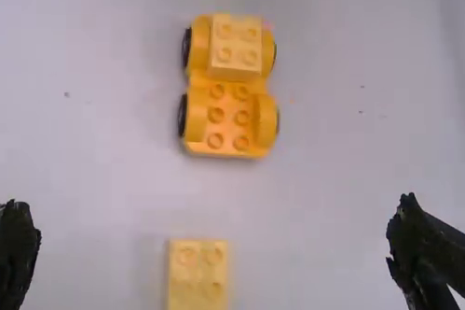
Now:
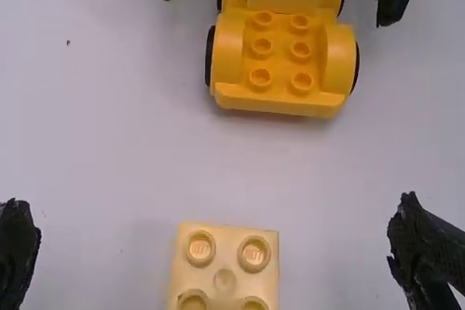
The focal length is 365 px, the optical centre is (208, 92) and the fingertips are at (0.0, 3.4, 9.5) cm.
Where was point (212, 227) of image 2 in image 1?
[192, 242]
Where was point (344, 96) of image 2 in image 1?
[269, 149]
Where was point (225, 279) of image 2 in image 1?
[201, 271]
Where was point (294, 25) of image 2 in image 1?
[238, 95]
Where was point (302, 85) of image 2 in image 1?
[243, 145]
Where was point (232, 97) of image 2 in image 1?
[198, 151]
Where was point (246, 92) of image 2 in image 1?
[207, 148]
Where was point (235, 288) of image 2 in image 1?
[206, 276]
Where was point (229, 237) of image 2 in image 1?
[202, 247]
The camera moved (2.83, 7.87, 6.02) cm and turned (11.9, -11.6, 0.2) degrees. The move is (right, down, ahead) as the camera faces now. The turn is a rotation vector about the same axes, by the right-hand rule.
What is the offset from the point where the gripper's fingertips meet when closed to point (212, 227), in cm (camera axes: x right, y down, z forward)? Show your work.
Same point in image 1: (192, 242)
Lens distortion: small
Corrected for the turn = (192, 242) rotated by (-11.9, 11.6, -0.2) degrees = (270, 343)
Disparity in y = 343 - 227 = 116 px
Pixels from centre = 343 - 92 = 251 px
Depth = (focal length × move down - pixels from centre × move ahead) / disparity = (365 × 7.87 - 251 × 6.02) / 116 = (2872.55 - 1511.02) / 116 = 1361.53 / 116 = 11.7 cm
Right of the camera = (x - centre x) × depth / focal length = (212 - 208) × 11.7 / 365 = 0.1 cm
Down from the camera = (y - centre y) × depth / focal length = (227 - 92) × 11.7 / 365 = 4.3 cm
Offset = (right, down, depth) - fingertips = (0.1, 4.3, 11.7) - (0.0, 3.4, 9.5) = (0.1, 0.9, 2.2) cm
Between the fingers? no
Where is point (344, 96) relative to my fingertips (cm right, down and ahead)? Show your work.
Same point in image 1: (269, 149)
Lens distortion: small
Corrected for the turn = (269, 149) rotated by (-11.9, 11.6, -0.2) degrees = (356, 236)
Disparity in y = 236 - 96 = 140 px
Pixels from centre = 236 - 92 = 144 px
Depth = (focal length × move down - pixels from centre × move ahead) / disparity = (365 × 7.87 - 144 × 6.02) / 140 = (2872.55 - 866.88) / 140 = 2005.67 / 140 = 14.3 cm
Right of the camera = (x - centre x) × depth / focal length = (344 - 208) × 14.3 / 365 = 5.3 cm
Down from the camera = (y - centre y) × depth / focal length = (96 - 92) × 14.3 / 365 = 0.2 cm
Offset = (right, down, depth) - fingertips = (5.3, 0.2, 14.3) - (0.0, 3.4, 9.5) = (5.3, -3.2, 4.8) cm
Between the fingers? no
